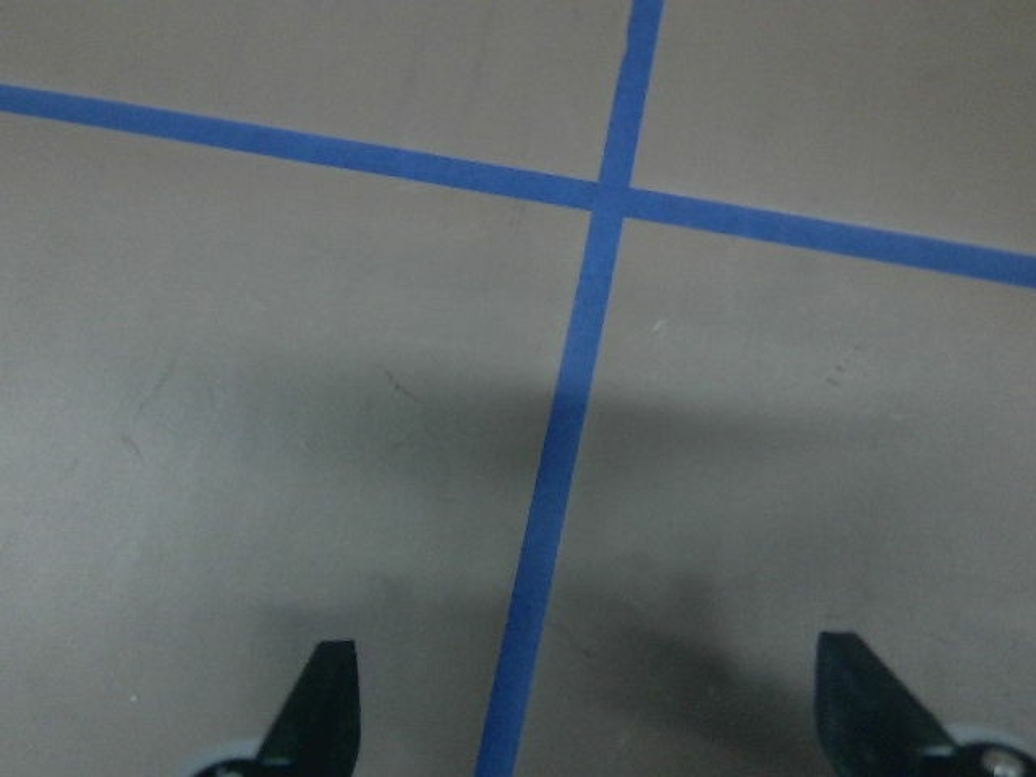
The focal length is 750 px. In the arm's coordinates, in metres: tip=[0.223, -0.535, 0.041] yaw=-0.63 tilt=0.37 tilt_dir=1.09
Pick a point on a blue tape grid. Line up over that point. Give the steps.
Blue tape grid: at (609, 198)
Where the gripper would land: (580, 644)
Error right in the image ~ 0.014 m
Error up in the image ~ 0.132 m
Image right, in the arm's axes = (cos(yaw), sin(yaw)) = (cos(-0.63), sin(-0.63)) = (0.808, -0.589)
Image up, in the arm's axes = (-sin(yaw), cos(yaw)) = (0.589, 0.808)
Move = error right * image right + error up * image up = 0.014 * (0.808, -0.589) + 0.132 * (0.589, 0.808) = (0.089, 0.098) m
Target = tip + move = (0.223, -0.535) + (0.089, 0.098) = (0.312, -0.437) m
Distance to move = sqrt(0.089**2 + 0.098**2) = 0.132 m
Lined up already (within 0.02 m)? 0.132 >= 0.02, so no
